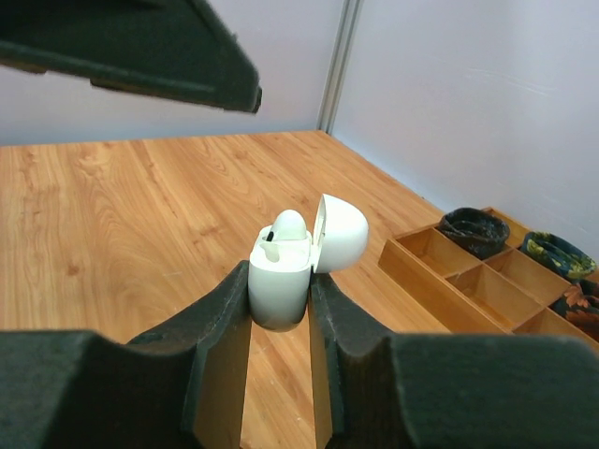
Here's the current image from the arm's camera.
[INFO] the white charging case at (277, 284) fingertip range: 3.5 cm
